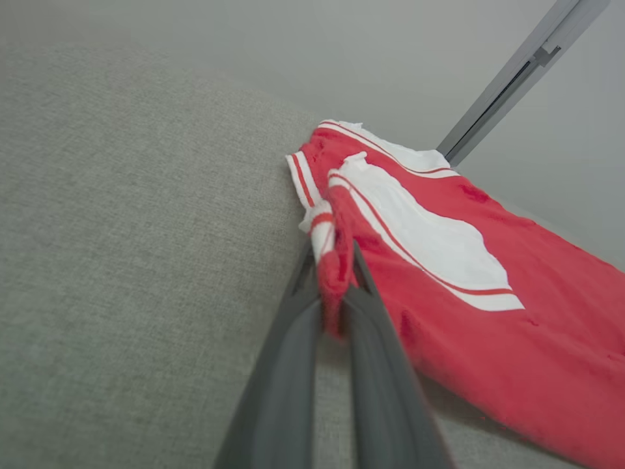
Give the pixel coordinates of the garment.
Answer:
(331, 260)

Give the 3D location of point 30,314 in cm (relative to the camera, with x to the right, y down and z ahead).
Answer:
(-10.4, 3.0, 12.2)

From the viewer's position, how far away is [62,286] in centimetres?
13.1

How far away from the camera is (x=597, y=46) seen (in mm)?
442

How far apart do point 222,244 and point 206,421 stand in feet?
0.26

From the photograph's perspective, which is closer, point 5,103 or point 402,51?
point 5,103

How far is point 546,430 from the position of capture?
160mm

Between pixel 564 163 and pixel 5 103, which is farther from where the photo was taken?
pixel 564 163

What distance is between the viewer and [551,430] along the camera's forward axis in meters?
0.16

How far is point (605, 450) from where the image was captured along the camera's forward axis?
165mm

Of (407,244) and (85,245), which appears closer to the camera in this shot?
(85,245)

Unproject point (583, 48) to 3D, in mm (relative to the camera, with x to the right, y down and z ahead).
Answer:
(430, -297, 448)

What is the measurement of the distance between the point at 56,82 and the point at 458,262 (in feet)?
0.94

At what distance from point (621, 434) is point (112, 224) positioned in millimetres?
312

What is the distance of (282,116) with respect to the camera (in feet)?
0.90

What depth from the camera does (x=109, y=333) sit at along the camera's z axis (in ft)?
0.41

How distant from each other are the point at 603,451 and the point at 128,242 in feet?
0.92

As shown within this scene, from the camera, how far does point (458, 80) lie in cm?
52.2
